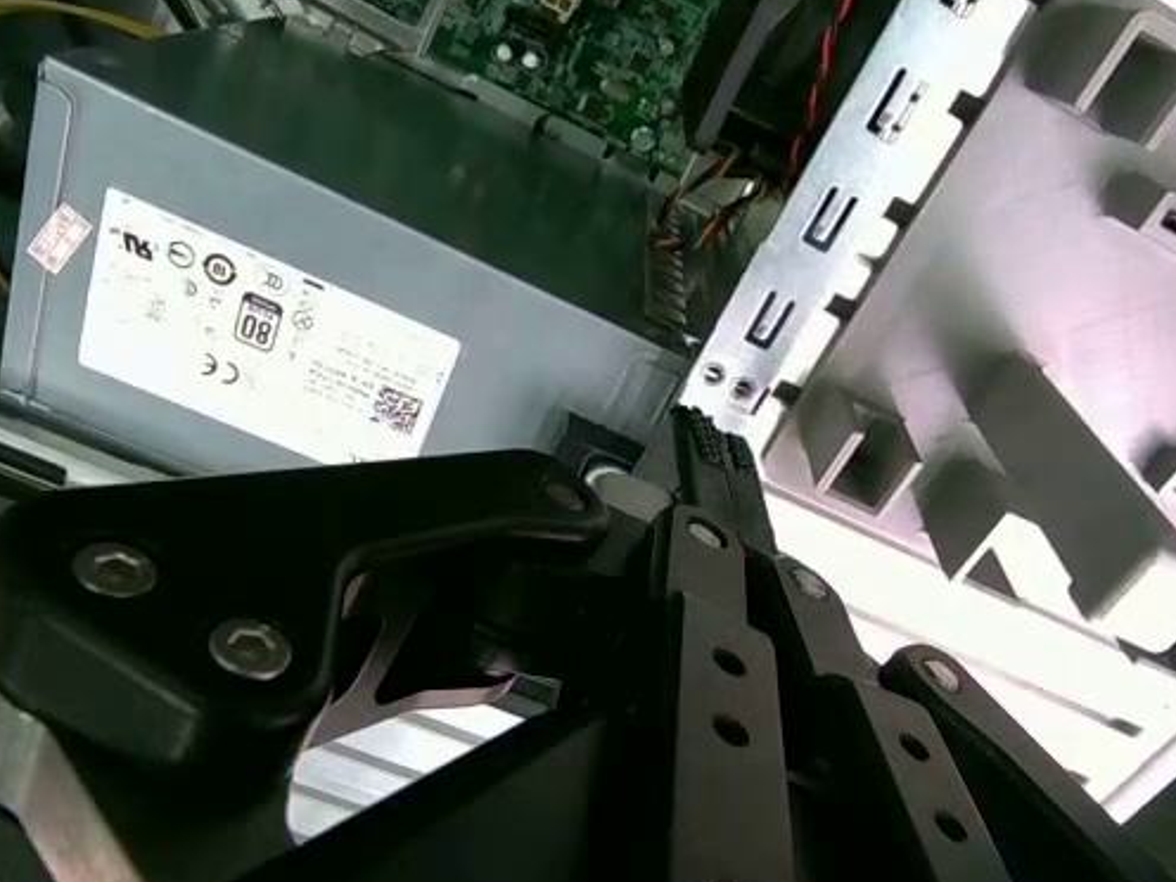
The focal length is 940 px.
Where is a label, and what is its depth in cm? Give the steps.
Pixel: (212, 326)
Opposite edges: (94, 275), (432, 414)
Apparent size = sqrt((432 - 94)**2 + (414 - 275)**2) = 365 px
True size ~ 7.7 cm
Distance = focal length * true size / apparent size = 940 * 7.7 / 365 = 19.8 cm
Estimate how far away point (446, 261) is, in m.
0.20
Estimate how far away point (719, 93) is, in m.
0.17
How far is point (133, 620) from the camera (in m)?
0.07
